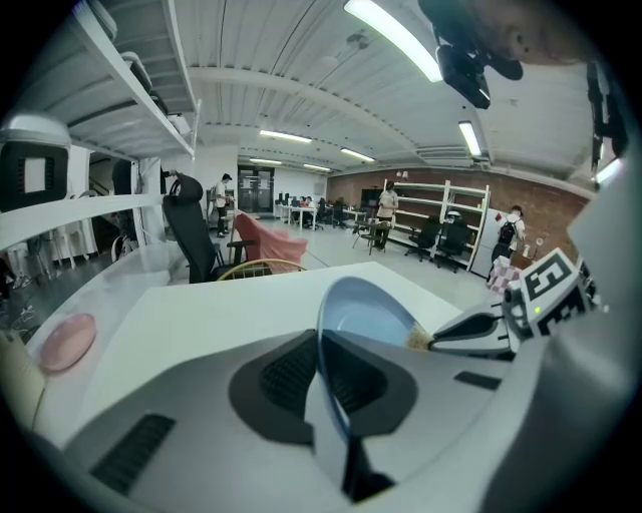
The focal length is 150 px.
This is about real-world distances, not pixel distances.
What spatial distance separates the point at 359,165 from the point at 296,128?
3021mm

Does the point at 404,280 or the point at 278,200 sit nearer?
the point at 404,280

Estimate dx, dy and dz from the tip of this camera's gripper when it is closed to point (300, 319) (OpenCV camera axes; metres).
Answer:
(-0.047, 0.068, 0.182)

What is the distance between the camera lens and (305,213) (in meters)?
5.394

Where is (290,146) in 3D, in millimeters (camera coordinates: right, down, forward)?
(-953, -3615, 4250)

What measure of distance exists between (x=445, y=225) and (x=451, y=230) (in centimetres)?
26.1

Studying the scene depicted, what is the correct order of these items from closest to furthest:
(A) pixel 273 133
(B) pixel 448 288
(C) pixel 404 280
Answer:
(C) pixel 404 280, (B) pixel 448 288, (A) pixel 273 133

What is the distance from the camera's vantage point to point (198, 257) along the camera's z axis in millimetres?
718

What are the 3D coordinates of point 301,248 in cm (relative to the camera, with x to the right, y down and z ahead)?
(-19.5, -9.9, 159.7)

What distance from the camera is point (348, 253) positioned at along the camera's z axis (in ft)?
10.283

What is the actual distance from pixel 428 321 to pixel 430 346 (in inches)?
7.71

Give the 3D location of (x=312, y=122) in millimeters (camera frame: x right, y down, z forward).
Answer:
(-167, -3040, 2751)

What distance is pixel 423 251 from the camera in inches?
148.64

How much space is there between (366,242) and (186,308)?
13.876 feet

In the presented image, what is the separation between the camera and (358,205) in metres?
5.450

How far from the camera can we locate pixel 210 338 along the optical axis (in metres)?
0.215

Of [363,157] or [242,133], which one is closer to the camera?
[242,133]

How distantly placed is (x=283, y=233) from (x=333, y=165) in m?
4.984

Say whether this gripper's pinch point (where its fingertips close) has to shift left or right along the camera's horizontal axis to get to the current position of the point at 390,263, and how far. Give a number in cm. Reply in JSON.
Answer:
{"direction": "right", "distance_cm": 141.4}

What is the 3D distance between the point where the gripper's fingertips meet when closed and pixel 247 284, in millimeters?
335

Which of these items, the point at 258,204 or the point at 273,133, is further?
the point at 258,204

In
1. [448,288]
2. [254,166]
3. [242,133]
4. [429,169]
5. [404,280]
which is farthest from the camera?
[254,166]

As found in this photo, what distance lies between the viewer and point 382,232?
3.533 m

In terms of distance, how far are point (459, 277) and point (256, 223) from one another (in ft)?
12.349

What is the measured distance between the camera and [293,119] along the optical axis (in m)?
2.630

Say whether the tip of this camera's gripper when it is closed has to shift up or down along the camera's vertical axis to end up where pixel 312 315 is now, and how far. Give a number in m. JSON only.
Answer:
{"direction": "down", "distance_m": 0.065}

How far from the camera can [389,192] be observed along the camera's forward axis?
313.5 cm
